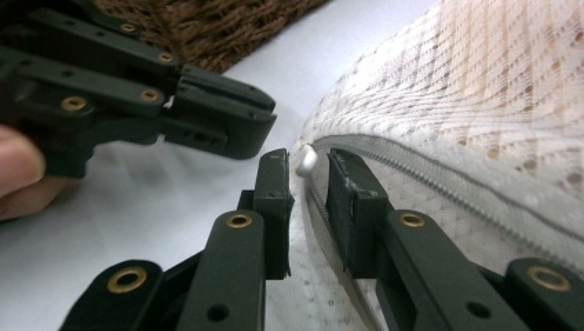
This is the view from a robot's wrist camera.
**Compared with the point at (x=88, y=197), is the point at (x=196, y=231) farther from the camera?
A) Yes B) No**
B

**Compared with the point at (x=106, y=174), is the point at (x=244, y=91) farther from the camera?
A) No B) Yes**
A

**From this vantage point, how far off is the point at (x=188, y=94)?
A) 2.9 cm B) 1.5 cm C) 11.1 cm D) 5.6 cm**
C

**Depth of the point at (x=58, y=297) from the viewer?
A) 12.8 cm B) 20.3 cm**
A

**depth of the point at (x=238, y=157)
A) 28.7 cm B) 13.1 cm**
B

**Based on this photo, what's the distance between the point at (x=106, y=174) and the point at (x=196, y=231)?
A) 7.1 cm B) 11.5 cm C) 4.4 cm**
A

